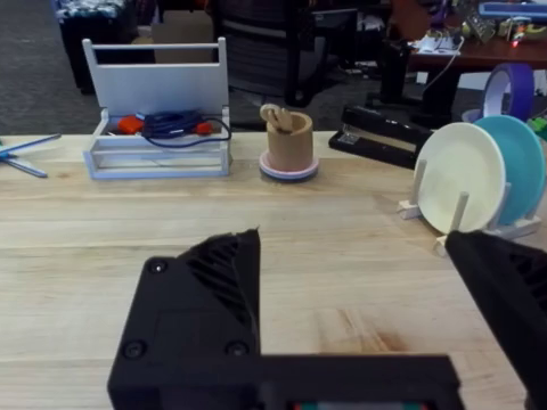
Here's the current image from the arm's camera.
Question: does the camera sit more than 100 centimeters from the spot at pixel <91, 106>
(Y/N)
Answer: Y

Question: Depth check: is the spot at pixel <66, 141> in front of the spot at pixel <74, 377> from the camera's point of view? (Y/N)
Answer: N

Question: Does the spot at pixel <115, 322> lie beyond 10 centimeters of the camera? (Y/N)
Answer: Y

